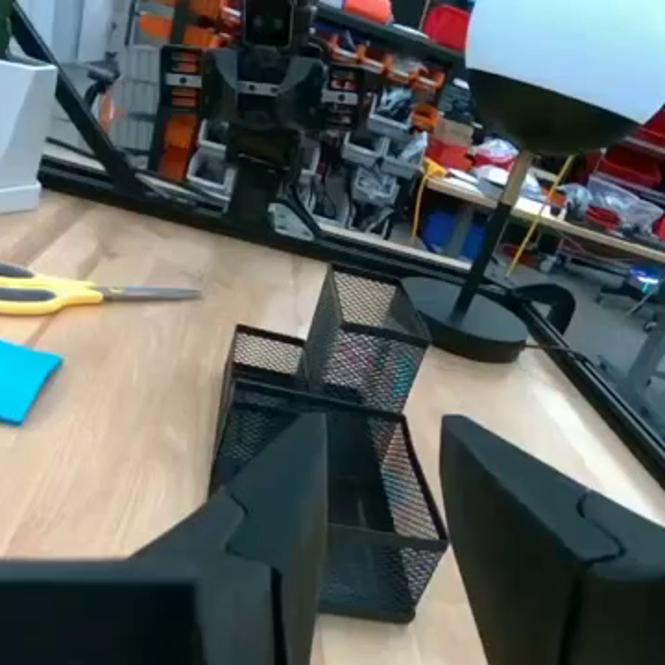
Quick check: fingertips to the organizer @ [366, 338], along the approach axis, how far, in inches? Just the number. 8.3
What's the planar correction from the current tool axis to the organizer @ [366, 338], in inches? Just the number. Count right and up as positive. [0.5, -2.4]
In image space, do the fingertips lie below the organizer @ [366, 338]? yes
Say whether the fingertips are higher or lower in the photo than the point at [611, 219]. lower
